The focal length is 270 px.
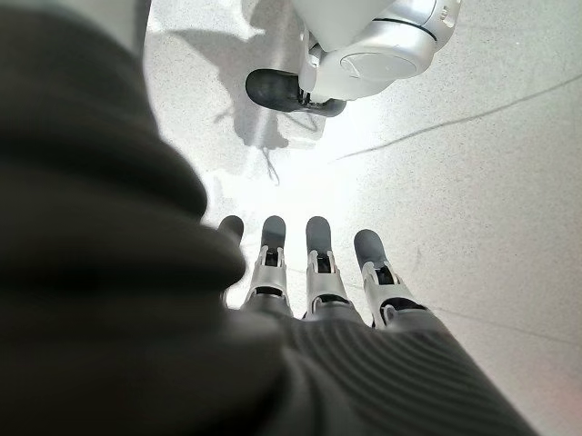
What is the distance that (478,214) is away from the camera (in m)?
0.520

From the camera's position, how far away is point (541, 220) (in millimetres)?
517

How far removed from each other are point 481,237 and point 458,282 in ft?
0.330

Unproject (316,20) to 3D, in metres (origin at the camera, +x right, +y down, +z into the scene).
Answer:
(0.036, -0.151, 0.206)

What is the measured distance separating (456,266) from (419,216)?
0.433 feet

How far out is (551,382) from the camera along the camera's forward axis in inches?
23.17

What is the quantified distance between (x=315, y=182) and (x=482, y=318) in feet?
1.492

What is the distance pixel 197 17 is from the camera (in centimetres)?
46.8

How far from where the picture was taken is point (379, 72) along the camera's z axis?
9.96 inches

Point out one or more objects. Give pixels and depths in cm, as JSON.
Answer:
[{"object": "grey floor", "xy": [492, 163], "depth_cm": 50.1}]

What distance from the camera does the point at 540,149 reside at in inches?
19.42

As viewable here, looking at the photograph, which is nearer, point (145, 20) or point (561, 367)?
point (145, 20)

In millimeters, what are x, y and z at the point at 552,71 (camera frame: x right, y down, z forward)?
(511, -267, 469)

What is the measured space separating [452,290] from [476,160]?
10.22 inches

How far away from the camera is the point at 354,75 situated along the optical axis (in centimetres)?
27.2

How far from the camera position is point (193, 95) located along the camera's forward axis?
49.3cm
